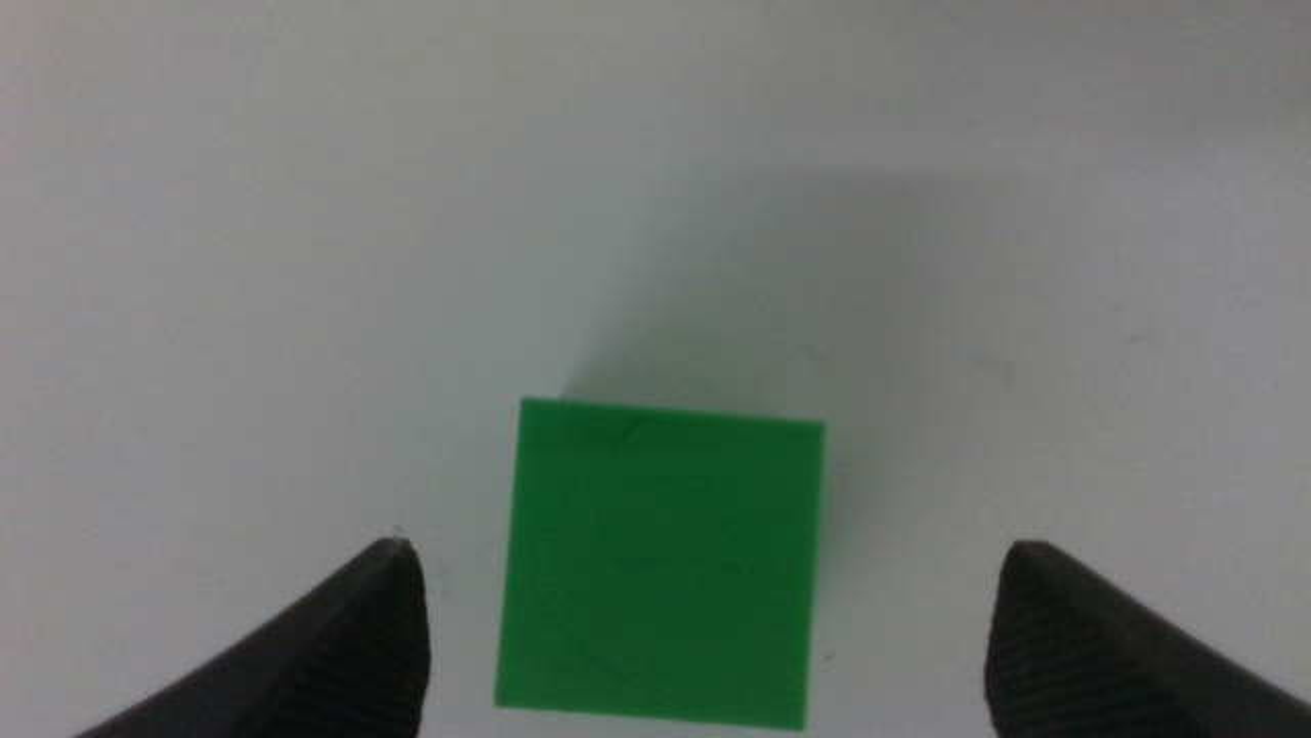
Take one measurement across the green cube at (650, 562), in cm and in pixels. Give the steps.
Physical span ≈ 4.9 cm
Edges: (508, 552), (813, 575)
Span in the image = √((813 - 508)² + (575 - 552)²) = 306 px
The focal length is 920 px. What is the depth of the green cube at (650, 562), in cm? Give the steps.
Depth = focal length × physical span / span in the image = 920 × 4.9 / 306 = 14.7 cm
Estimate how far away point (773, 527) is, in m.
0.149
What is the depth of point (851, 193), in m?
0.199
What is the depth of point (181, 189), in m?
0.197
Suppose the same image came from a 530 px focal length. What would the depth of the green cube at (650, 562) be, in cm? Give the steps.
Depth = focal length × physical span / span in the image = 530 × 4.9 / 306 = 8.5 cm
